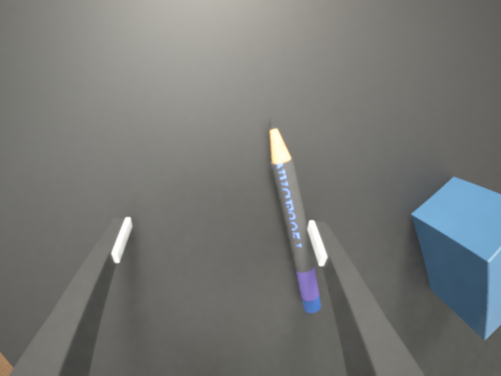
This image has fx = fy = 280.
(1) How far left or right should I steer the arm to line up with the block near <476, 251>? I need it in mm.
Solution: 99 mm right
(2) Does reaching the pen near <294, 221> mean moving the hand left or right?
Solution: right
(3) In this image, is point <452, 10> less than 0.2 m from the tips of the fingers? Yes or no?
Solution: yes
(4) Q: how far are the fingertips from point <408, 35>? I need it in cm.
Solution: 12.1 cm
